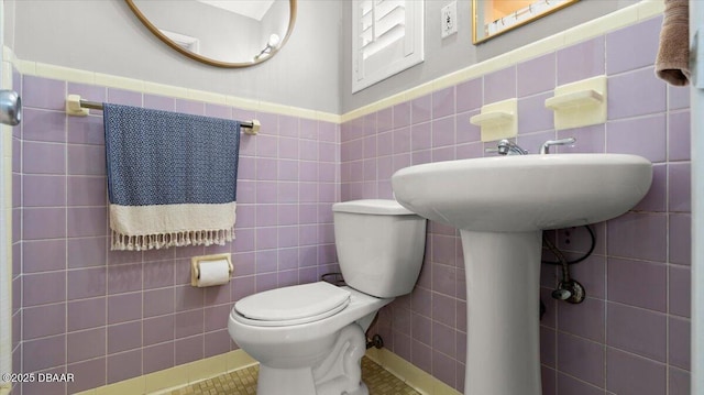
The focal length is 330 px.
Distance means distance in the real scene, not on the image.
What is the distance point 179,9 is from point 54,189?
86 centimetres

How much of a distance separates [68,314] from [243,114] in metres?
1.00

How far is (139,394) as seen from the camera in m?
1.30

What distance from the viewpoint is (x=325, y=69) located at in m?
1.80

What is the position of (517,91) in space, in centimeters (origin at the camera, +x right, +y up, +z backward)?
(52, 33, -104)

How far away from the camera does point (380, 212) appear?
4.11 ft

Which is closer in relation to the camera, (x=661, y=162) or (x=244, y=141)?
(x=661, y=162)

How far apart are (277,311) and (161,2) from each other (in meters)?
1.31

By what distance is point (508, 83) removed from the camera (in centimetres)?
107

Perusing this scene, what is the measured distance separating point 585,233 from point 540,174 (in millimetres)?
453

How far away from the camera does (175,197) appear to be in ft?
4.25

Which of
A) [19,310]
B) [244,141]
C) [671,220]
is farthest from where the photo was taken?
[244,141]

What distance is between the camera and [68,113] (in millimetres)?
1164

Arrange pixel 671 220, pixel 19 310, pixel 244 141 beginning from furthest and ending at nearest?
1. pixel 244 141
2. pixel 19 310
3. pixel 671 220

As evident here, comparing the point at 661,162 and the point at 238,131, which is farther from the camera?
the point at 238,131

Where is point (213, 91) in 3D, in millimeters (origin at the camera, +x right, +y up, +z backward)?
(-611, 467, -1468)

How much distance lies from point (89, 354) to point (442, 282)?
52.3 inches

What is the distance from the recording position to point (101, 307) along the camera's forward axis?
1230mm

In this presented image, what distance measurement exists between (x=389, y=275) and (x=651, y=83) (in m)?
0.94

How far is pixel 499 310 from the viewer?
0.84 m

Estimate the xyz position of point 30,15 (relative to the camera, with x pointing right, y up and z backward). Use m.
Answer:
(-1.09, 0.61, -1.12)

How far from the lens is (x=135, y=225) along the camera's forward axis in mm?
1215

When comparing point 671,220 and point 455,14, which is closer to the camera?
point 671,220
